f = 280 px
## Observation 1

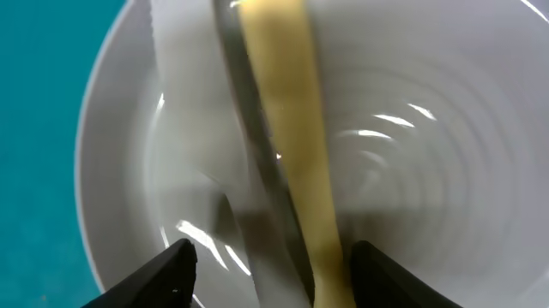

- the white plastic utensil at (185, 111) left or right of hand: Left
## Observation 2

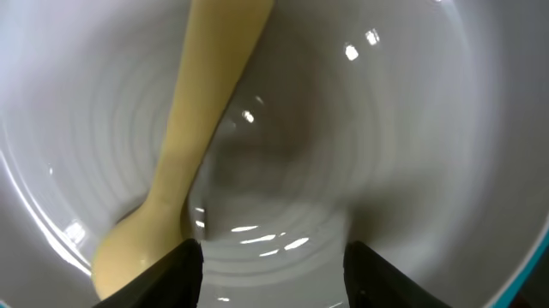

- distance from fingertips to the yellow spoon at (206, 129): 2 in
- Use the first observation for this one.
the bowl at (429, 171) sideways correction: 2 in to the right
